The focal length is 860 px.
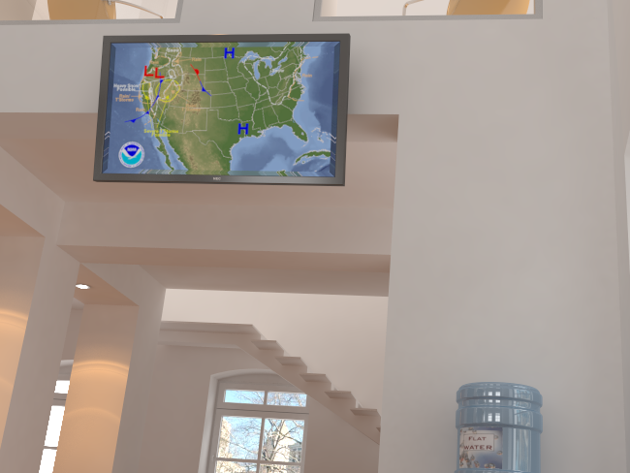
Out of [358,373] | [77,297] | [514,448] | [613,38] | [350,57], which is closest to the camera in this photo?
[514,448]

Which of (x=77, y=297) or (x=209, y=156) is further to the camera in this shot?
(x=77, y=297)

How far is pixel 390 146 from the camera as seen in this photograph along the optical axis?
19.6ft

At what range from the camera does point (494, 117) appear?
4544mm

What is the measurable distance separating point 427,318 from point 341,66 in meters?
1.40

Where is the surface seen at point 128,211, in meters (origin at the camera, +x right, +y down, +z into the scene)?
(-1.61, -0.22, 7.50)

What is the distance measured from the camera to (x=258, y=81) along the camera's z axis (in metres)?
4.63

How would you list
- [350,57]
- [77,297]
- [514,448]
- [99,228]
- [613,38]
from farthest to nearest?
[77,297], [99,228], [350,57], [613,38], [514,448]

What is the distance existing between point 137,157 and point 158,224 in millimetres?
2733

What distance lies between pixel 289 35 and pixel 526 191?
4.96ft

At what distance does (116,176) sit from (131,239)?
9.01 ft

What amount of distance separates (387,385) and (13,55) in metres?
3.00

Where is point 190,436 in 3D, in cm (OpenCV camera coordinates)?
(-153, 247, 1077)

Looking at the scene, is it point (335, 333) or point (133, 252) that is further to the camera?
point (335, 333)

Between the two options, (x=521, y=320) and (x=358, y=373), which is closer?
(x=521, y=320)

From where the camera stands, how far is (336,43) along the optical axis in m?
4.56

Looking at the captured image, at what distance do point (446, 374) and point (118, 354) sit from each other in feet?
19.1

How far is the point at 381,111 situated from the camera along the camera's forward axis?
467 centimetres

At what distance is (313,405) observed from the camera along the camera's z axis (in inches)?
419

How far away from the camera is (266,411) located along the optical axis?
11.1 m

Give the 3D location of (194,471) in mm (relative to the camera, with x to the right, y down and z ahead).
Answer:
(-1461, 2851, 10621)

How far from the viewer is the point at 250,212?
7.30m

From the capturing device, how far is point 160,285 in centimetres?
998
